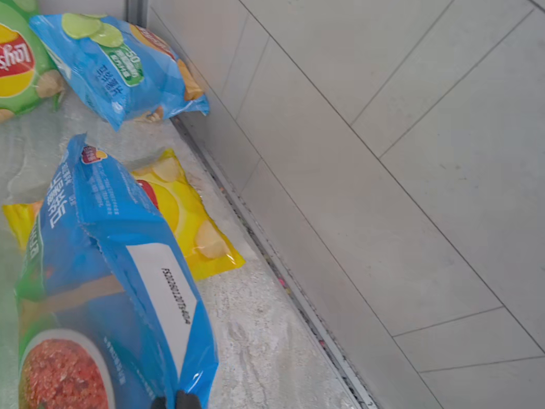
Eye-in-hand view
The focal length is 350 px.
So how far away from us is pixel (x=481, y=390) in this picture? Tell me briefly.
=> It's about 357 mm away.
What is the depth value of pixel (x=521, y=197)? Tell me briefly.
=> It's 277 mm away.
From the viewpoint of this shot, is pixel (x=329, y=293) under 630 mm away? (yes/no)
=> yes
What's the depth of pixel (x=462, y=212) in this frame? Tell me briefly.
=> Looks like 308 mm.
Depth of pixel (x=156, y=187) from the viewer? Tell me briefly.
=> Maybe 364 mm.
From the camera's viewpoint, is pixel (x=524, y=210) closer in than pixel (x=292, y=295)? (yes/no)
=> yes
